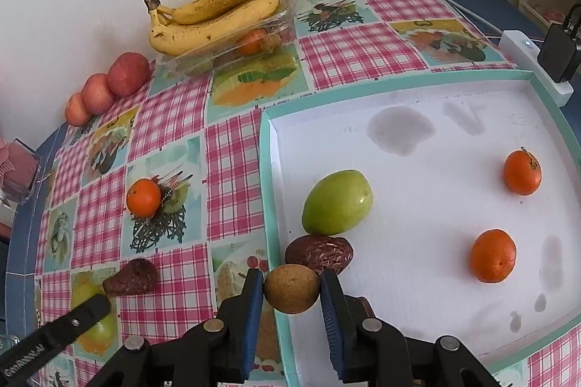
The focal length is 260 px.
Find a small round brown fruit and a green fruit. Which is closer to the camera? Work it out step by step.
Small round brown fruit: at (290, 286), depth ≈ 11.2 cm
Green fruit: at (340, 200), depth ≈ 16.0 cm
Comparison: 11.2 < 16.0
Closer to the camera: small round brown fruit
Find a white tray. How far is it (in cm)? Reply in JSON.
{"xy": [437, 196], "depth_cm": 17.5}
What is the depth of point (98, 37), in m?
0.308
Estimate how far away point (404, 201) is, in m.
0.181
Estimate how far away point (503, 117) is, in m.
0.175
